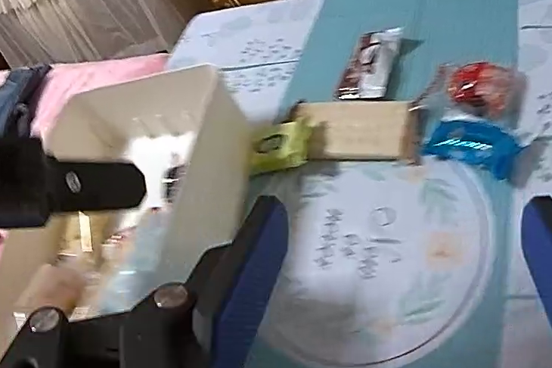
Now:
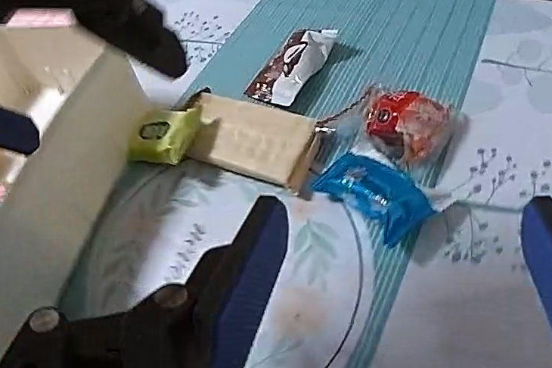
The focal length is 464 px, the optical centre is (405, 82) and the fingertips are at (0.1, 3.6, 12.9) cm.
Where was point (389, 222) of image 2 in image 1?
[494, 162]
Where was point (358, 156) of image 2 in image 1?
[451, 121]
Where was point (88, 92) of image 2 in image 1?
[210, 123]
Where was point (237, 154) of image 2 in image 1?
[351, 144]
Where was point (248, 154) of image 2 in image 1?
[360, 142]
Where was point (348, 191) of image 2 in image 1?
[454, 148]
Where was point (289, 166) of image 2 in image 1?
[399, 143]
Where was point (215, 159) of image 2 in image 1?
[331, 153]
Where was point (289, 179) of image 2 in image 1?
[403, 152]
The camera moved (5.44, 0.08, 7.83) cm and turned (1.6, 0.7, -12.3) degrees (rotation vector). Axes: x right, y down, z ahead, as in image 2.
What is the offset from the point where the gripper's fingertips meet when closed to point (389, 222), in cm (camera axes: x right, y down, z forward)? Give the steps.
In image 1: (494, 162)
Lens distortion: small
Without the rotation = (494, 162) rotated by (-1.6, -0.7, 12.3) degrees = (468, 192)
Parallax in x = 468 - 389 = 79 px
Pixels from centre = 468 - 405 = 63 px
Depth = (focal length · move right - pixels from centre · move ahead) / parallax = (464 · 5.44 - 63 · 7.83) / 79 = (2524.16 - 493.29) / 79 = 2030.87 / 79 = 25.7 cm
Right of the camera ≈ -0.9 cm
Down from the camera ≈ 8.0 cm
Offset = (right, down, depth) - fingertips = (-0.9, 8.0, 25.7) - (0.1, 3.6, 12.9) = (-1.0, 4.4, 12.8) cm
Would closing now pinch that exact spot? no
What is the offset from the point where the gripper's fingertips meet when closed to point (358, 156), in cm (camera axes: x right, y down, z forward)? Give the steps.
In image 1: (451, 121)
Lens distortion: small
Without the rotation = (451, 121) rotated by (-1.6, -0.7, 12.3) degrees = (435, 142)
Parallax in x = 435 - 358 = 77 px
Pixels from centre = 435 - 405 = 30 px
Depth = (focal length · move right - pixels from centre · move ahead) / parallax = (464 · 5.44 - 30 · 7.83) / 77 = (2524.16 - 234.9) / 77 = 2289.26 / 77 = 29.7 cm
Right of the camera = (x - centre x) · depth / focal length = (358 - 405) · 29.7 / 464 = -3.0 cm
Down from the camera = (y - centre y) · depth / focal length = (156 - 82) · 29.7 / 464 = 4.7 cm
Offset = (right, down, depth) - fingertips = (-3.0, 4.7, 29.7) - (0.1, 3.6, 12.9) = (-3.1, 1.1, 16.8) cm
Would closing now pinch that exact spot? no
